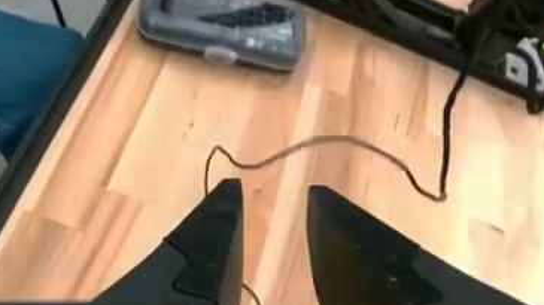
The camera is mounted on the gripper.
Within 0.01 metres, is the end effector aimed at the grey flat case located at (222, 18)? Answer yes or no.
no
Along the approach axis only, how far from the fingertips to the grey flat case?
0.349 metres
